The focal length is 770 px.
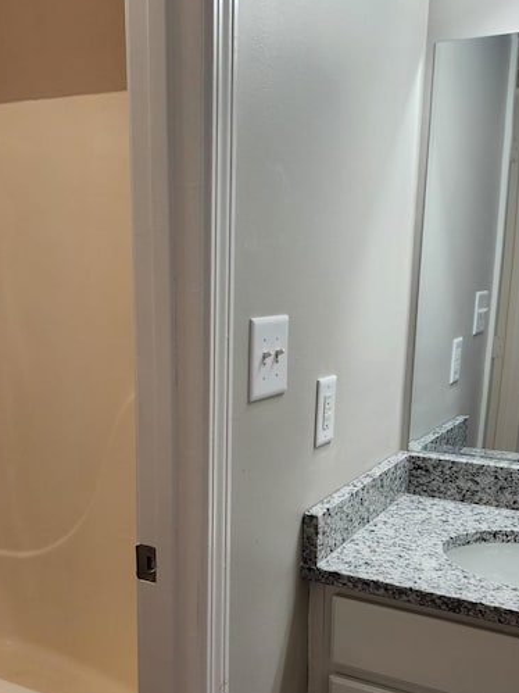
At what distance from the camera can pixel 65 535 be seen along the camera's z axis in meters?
2.32

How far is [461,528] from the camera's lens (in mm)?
1600

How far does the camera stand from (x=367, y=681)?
4.53ft

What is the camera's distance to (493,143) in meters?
1.80

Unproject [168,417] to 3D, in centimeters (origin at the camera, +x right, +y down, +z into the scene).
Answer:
(-13, 10, 106)

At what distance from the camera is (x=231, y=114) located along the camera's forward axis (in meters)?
1.05

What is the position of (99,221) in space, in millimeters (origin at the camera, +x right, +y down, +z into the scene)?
(-443, -340, 2152)

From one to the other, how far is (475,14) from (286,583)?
1.26 meters

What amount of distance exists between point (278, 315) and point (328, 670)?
0.69 meters

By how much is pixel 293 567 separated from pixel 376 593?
0.15m

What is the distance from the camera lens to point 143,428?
42.6 inches

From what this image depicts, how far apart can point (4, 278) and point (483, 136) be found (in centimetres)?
139

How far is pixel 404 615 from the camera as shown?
1332 mm

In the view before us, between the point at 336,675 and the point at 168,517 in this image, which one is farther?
the point at 336,675

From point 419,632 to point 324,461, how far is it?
350 mm

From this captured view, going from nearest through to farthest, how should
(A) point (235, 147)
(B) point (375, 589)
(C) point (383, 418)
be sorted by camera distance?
(A) point (235, 147)
(B) point (375, 589)
(C) point (383, 418)

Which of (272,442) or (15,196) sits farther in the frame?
(15,196)

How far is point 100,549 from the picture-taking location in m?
2.27

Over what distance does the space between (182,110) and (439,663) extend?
0.99 m

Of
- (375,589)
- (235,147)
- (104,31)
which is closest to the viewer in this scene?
(235,147)

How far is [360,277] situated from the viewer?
60.5 inches

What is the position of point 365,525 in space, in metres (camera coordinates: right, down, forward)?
(0.22, 0.38, 1.60)

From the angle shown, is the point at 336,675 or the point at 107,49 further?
the point at 107,49
